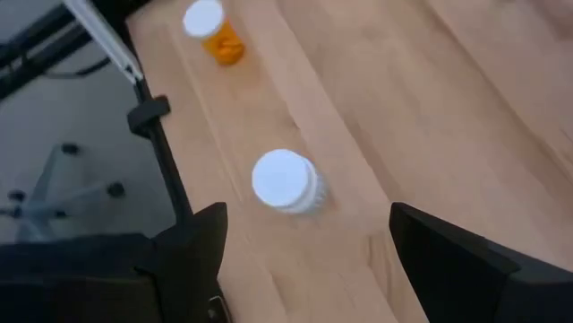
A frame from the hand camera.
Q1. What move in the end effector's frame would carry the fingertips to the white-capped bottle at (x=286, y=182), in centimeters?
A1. left 0.9, down 3.2, forward 9.8

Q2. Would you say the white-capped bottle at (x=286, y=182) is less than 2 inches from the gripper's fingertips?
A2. No.

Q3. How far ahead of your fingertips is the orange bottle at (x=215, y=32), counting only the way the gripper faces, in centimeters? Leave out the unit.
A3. 23.3

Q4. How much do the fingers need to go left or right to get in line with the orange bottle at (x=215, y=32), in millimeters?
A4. left 82

